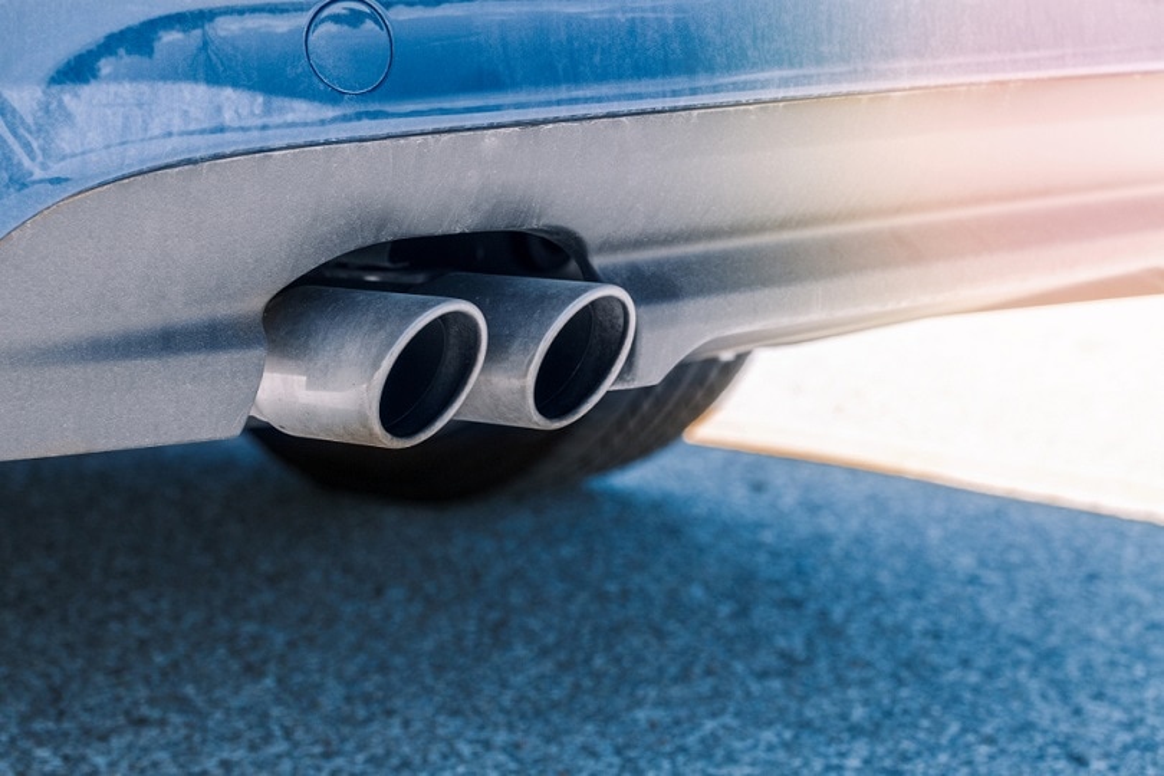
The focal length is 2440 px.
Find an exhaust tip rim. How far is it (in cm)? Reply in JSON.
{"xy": [588, 362], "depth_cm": 125.1}
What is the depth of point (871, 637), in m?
1.59
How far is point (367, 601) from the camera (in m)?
1.67
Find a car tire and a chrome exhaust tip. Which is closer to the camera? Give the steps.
Car tire: pixel (515, 447), depth ≈ 173.4 cm
Chrome exhaust tip: pixel (368, 364), depth ≈ 114.7 cm
Compare the depths: 114.7 < 173.4
Answer: chrome exhaust tip
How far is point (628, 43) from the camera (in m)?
1.20
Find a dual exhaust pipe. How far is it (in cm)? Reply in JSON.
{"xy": [440, 357], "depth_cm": 120.7}
